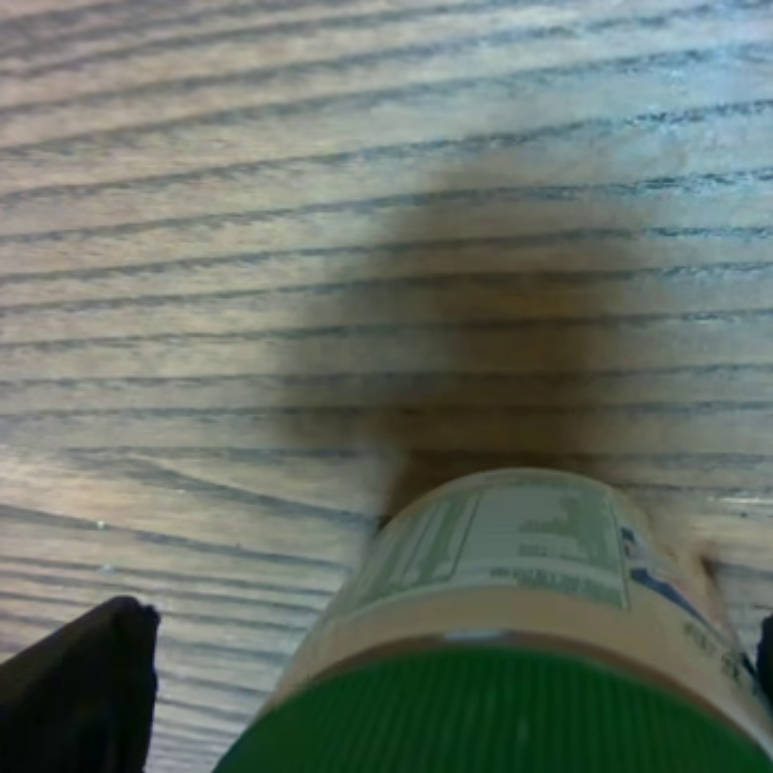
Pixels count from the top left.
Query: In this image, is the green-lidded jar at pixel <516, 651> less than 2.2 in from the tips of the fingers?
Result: Yep
